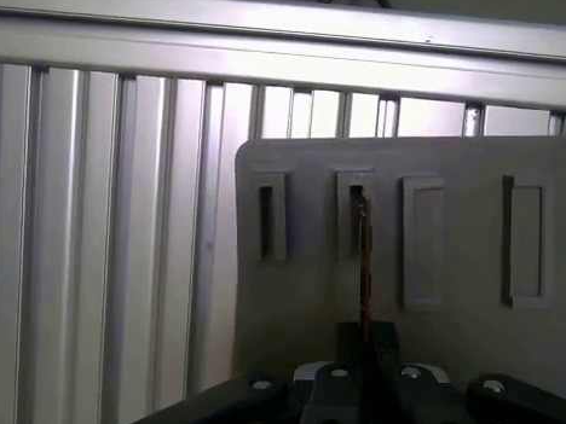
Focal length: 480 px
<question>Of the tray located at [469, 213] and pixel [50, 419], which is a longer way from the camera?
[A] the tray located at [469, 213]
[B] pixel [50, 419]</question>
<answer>B</answer>
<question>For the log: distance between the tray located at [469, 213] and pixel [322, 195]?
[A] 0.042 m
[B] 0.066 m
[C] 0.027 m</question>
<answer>B</answer>
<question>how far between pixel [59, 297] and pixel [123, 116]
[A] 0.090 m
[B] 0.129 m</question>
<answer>A</answer>
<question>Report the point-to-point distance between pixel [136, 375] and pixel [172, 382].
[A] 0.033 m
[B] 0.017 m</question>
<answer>B</answer>
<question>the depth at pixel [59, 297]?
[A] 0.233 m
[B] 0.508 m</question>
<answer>A</answer>
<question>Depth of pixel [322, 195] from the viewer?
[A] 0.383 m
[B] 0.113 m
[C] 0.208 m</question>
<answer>C</answer>
